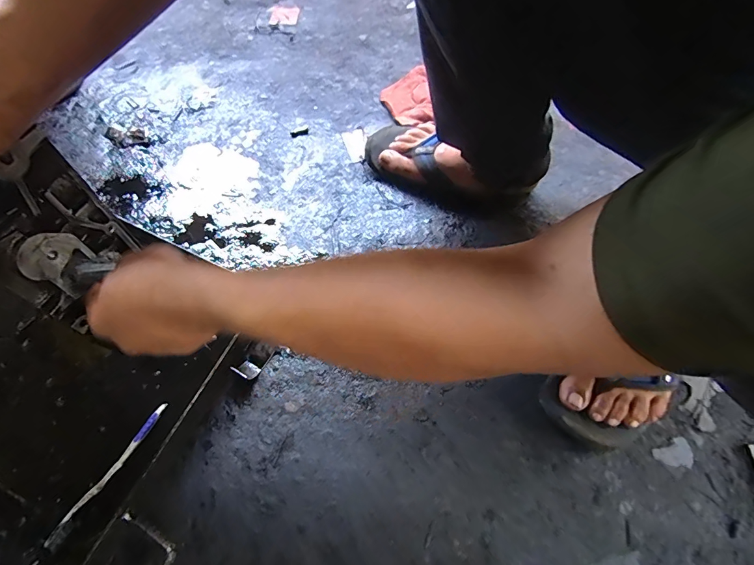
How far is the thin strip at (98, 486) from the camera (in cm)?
44.3
